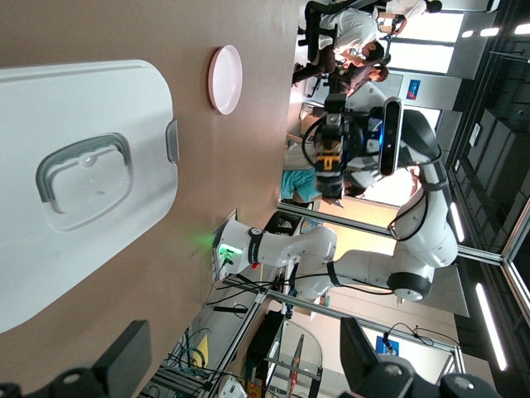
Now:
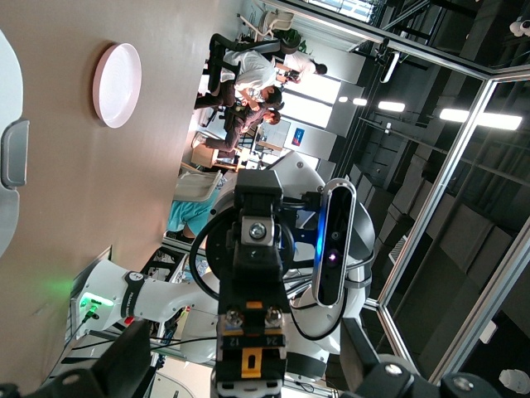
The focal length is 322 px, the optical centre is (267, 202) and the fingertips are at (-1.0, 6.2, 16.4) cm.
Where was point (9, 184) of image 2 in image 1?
[171, 160]
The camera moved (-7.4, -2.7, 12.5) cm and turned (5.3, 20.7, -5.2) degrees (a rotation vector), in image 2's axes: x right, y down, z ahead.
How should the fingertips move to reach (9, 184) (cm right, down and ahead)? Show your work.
In image 1: (171, 160)
Lens distortion: small, but there's too little parallax to triangulate reliably
Estimated depth: about 28.6 cm
Right of the camera: about -23.3 cm
Down from the camera: about -1.6 cm
From the fingertips = (right, down, depth) - fingertips = (-23.3, -1.6, 28.6) - (-1.0, 6.2, 16.4) = (-22.3, -7.8, 12.2) cm
Would the fingertips close on that exact spot? no
